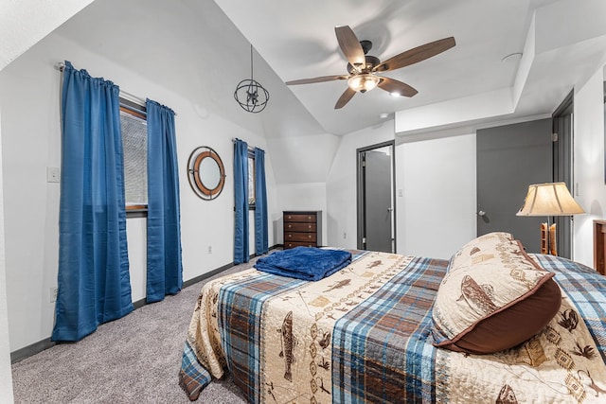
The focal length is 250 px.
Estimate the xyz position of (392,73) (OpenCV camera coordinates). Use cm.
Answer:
(92, -133, 255)

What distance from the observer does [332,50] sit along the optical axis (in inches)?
83.2

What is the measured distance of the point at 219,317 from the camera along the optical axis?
1414 millimetres

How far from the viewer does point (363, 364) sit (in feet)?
3.07

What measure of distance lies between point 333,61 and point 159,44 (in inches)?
73.5

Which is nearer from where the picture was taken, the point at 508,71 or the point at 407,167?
the point at 508,71

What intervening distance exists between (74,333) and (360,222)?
12.9ft

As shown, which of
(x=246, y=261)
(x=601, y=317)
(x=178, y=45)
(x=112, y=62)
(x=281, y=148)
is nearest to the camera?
(x=601, y=317)

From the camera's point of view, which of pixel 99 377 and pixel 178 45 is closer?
pixel 99 377

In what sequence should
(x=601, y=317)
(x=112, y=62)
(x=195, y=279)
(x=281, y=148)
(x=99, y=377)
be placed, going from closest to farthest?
(x=601, y=317)
(x=99, y=377)
(x=112, y=62)
(x=195, y=279)
(x=281, y=148)

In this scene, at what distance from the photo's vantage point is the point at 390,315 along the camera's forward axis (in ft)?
3.63

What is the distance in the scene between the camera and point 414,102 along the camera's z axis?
3.28 m

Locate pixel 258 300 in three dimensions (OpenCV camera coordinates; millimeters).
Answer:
(-233, 509, 1277)

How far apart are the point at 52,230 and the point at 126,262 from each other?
0.64m

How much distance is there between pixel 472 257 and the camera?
1.26 meters

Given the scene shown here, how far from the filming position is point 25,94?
179cm

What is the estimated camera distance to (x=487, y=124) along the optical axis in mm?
3225

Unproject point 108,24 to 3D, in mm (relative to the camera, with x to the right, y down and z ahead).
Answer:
(-1720, -1574, 2184)

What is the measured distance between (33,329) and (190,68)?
9.62ft

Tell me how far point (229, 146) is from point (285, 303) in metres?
3.28

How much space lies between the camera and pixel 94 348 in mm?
1875

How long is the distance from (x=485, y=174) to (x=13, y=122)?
15.0ft

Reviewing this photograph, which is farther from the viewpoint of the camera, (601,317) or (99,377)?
(99,377)
